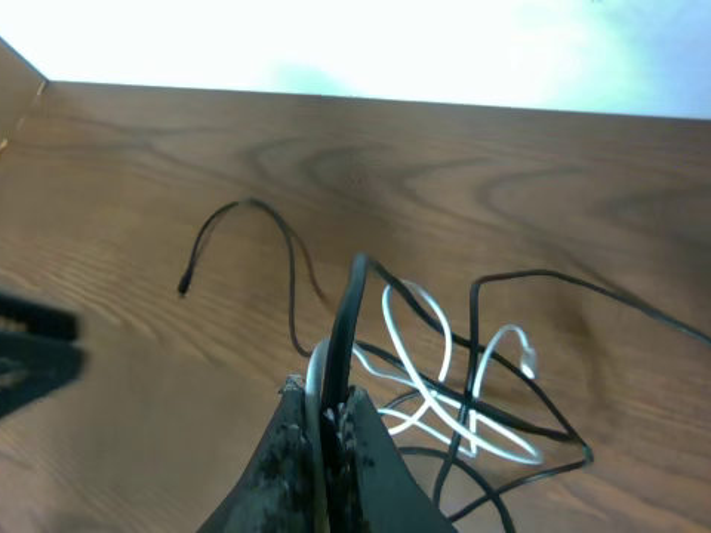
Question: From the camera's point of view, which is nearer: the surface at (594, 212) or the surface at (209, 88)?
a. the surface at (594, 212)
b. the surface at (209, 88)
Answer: a. the surface at (594, 212)

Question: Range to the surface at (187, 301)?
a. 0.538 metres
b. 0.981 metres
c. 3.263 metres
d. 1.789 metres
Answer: a. 0.538 metres

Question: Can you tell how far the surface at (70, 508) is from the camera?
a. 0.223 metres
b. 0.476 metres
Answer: b. 0.476 metres

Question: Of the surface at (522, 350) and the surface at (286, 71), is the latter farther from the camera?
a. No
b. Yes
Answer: b. Yes

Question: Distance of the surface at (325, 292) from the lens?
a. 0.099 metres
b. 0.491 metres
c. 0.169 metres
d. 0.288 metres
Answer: b. 0.491 metres

